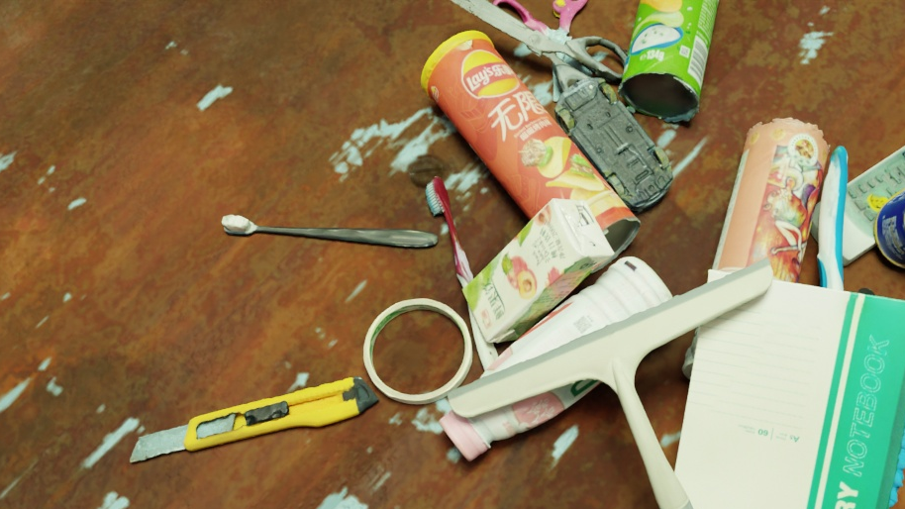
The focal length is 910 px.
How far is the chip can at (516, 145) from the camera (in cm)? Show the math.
Opposite edges: (440, 44), (615, 257)
Actual span across the line of sight ≈ 22.7 cm
Span in the image = √((615 − 440)² + (257 − 44)²) = 276 px
Distance from the camera = focal length × actual span ÷ span in the image = 910 × 22.7 ÷ 276 = 74.8 cm
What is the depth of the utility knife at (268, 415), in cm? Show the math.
Opposite edges: (132, 451), (374, 393)
Actual span across the line of sight ≈ 19.4 cm
Span in the image = √((374 − 132)² + (451 − 393)²) = 249 px
Distance from the camera = focal length × actual span ÷ span in the image = 910 × 19.4 ÷ 249 = 70.9 cm
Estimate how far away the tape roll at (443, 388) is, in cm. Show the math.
Opposite edges: (362, 351), (473, 351)
Actual span across the line of sight ≈ 8.8 cm
Span in the image = 473 − 362 = 111 px
Distance from the camera = focal length × actual span ÷ span in the image = 910 × 8.8 ÷ 111 = 72.1 cm
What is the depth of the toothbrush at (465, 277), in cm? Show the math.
Opposite edges: (432, 180), (492, 362)
Actual span across the line of sight ≈ 15.6 cm
Span in the image = √((492 − 432)² + (362 − 180)²) = 192 px
Distance from the camera = focal length × actual span ÷ span in the image = 910 × 15.6 ÷ 192 = 73.9 cm
